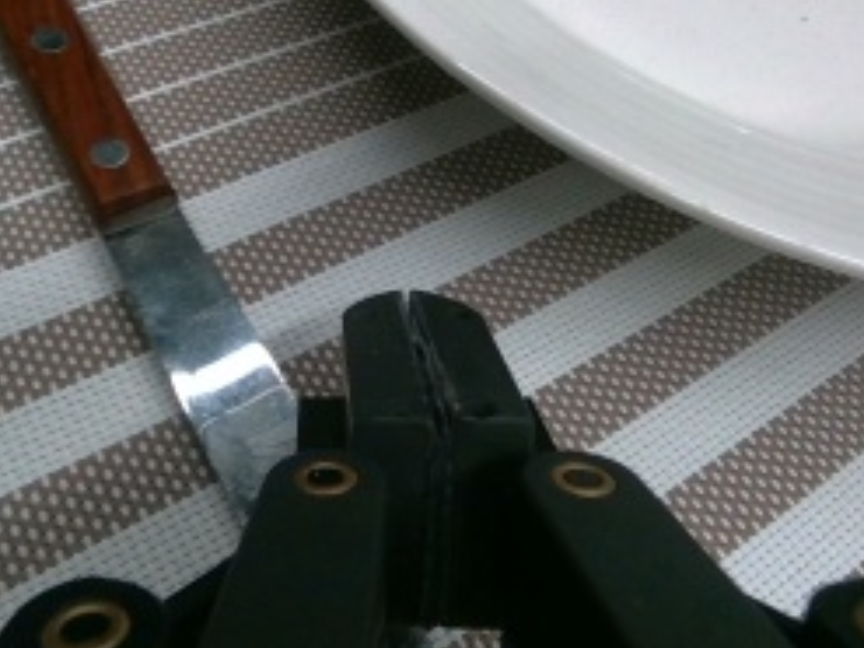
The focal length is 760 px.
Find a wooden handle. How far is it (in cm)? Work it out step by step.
Pixel: (68, 54)
Edge pixels: (20, 59), (82, 27)
Span in the image = √((82 - 20)² + (59 - 27)²) = 70 px
Actual span ≈ 1.2 cm
Distance from the camera = focal length × actual span / span in the image = 760 × 1.2 / 70 = 13.0 cm
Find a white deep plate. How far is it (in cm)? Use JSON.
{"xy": [795, 50], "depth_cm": 15.3}
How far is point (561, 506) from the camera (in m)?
0.066
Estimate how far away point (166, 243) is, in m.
0.117
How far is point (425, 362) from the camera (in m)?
0.085
